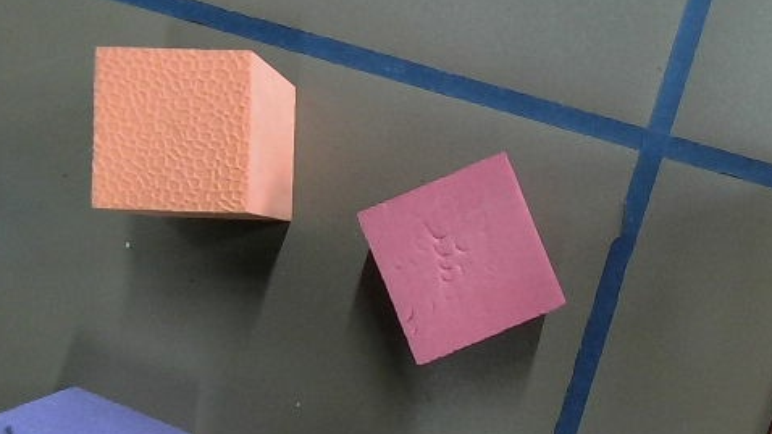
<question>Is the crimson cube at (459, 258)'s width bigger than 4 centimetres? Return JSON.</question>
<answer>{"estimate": true}</answer>
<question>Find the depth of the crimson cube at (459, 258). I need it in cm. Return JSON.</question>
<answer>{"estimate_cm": 27.6}</answer>
